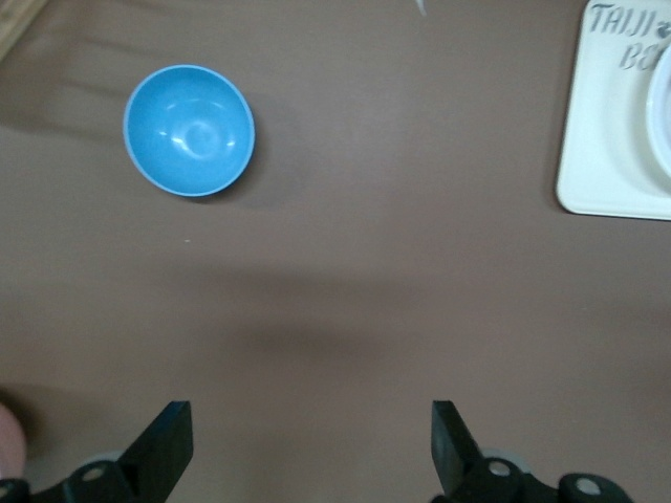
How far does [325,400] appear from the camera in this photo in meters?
0.54

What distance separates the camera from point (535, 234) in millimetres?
516

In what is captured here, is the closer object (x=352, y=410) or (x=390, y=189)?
(x=390, y=189)

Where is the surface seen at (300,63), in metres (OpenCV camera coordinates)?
(-0.044, -0.223, 0.467)

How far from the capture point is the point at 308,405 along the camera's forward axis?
0.54 metres

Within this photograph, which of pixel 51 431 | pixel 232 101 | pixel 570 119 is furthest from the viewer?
pixel 51 431

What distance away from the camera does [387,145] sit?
1.601 ft

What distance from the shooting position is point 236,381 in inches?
20.72

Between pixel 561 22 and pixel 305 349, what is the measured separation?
1.650 feet

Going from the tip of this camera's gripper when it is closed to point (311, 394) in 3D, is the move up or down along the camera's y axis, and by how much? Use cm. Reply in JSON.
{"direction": "down", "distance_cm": 12.0}

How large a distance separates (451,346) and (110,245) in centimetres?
44.7

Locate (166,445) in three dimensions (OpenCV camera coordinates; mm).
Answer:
(-55, 60, 128)

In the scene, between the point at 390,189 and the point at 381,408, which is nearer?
the point at 390,189

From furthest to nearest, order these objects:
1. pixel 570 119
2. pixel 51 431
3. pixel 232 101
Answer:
pixel 51 431 > pixel 570 119 > pixel 232 101

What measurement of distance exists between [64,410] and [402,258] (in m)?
0.48

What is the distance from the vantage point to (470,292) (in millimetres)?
525

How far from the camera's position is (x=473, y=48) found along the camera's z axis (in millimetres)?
475

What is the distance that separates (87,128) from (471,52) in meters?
0.46

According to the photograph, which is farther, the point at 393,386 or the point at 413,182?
the point at 393,386

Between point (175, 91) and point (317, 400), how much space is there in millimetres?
411

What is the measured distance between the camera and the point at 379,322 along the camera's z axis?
0.52 meters

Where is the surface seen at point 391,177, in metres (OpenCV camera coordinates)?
(0.064, -0.096, 0.495)

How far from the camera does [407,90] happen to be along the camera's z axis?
0.48m

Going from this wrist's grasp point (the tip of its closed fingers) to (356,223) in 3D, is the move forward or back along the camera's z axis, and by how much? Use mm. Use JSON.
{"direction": "forward", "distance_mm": 337}

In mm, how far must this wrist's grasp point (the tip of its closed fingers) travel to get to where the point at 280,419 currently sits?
410

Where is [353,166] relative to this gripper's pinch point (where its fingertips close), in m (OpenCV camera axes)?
(0.028, -0.171, 0.326)

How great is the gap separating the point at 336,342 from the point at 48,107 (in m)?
0.44
